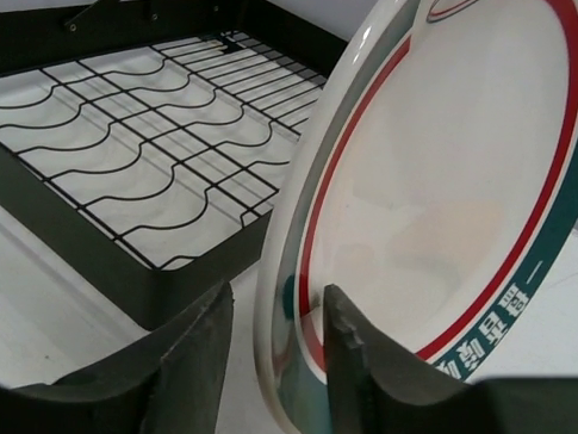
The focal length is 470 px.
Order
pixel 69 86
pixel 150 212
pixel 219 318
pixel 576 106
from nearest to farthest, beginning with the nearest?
pixel 219 318 → pixel 576 106 → pixel 150 212 → pixel 69 86

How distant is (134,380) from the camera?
2.82 inches

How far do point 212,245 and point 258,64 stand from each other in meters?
0.298

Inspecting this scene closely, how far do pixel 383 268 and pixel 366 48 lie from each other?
0.097 metres

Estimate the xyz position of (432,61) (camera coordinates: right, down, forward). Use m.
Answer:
(0.043, -0.046, 0.141)

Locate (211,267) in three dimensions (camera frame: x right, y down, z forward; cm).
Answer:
(-4.2, 2.8, 25.6)

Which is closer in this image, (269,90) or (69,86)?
(69,86)

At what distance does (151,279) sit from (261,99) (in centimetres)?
31.1

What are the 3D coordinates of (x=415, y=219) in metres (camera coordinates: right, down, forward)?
(0.049, 0.001, 0.181)

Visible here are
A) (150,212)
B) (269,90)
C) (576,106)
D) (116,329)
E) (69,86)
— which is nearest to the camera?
(576,106)

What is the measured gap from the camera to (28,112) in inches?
14.79

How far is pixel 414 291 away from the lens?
0.661 ft

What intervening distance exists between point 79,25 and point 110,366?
1.415 feet

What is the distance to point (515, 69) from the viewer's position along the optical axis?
0.171 meters

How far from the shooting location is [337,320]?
0.357 ft

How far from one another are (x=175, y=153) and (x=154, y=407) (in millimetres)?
340

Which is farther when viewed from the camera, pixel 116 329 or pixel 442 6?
pixel 116 329

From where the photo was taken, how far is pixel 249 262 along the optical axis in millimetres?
302

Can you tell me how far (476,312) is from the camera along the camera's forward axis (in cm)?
22.8

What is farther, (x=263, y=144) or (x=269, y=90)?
(x=269, y=90)

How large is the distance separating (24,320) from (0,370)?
32mm

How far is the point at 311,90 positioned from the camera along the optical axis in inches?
21.28

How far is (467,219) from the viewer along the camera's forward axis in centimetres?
20.2
